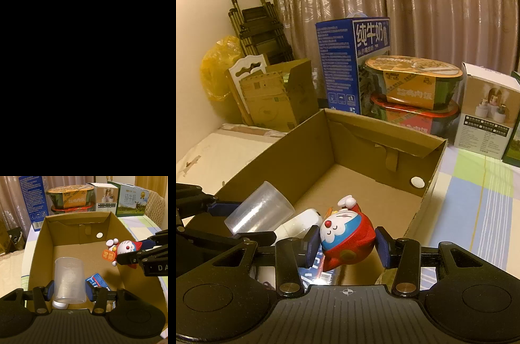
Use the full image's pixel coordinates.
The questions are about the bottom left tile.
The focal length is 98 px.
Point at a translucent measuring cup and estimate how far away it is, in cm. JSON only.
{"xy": [69, 280], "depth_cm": 13.6}
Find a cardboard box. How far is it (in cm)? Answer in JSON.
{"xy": [41, 249], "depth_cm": 21.6}
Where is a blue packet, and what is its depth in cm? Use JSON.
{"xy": [99, 280], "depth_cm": 23.3}
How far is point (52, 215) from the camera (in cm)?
27.2
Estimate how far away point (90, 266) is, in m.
0.30
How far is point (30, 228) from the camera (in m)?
0.46
